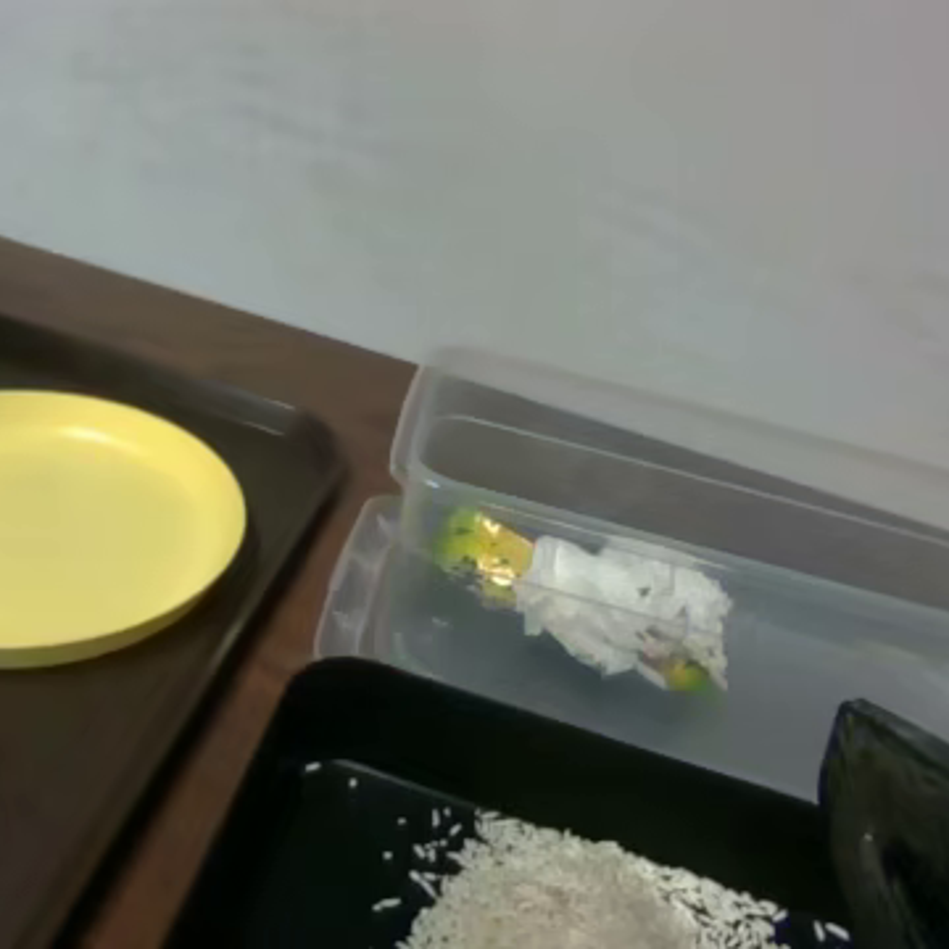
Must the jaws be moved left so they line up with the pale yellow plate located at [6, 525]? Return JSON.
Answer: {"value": true}
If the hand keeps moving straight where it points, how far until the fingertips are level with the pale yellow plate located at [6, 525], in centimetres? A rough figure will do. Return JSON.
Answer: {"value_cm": 26}
